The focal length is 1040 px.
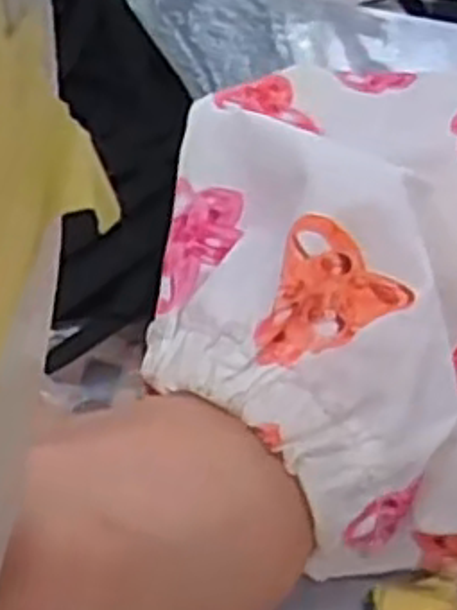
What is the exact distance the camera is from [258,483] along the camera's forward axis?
211 millimetres

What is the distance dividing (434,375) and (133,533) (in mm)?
72

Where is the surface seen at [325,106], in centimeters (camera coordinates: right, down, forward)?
(2.9, -5.9, 31.1)

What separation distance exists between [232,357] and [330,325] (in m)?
0.022

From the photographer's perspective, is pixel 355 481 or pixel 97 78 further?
pixel 97 78

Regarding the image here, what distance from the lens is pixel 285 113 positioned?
300 mm

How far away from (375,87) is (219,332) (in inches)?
5.36

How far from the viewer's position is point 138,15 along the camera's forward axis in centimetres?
34.1

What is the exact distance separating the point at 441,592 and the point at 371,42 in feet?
0.841

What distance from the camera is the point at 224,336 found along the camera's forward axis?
0.225 m

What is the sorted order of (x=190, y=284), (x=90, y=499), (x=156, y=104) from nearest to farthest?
1. (x=90, y=499)
2. (x=190, y=284)
3. (x=156, y=104)

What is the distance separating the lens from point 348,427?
0.708ft

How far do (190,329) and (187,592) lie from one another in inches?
2.45

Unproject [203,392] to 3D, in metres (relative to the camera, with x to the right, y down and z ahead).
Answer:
(-0.005, 0.019, 0.224)

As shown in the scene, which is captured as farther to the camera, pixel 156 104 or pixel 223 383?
pixel 156 104

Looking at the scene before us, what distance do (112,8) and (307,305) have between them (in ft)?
0.556

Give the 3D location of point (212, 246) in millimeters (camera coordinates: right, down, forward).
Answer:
(-4, -14, 247)

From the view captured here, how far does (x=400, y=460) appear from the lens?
217mm

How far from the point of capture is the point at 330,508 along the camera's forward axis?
21.6cm

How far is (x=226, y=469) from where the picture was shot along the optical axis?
0.210 metres

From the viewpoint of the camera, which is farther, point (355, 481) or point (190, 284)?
point (190, 284)

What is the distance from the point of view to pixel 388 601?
254 millimetres

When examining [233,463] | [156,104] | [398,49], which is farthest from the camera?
[398,49]
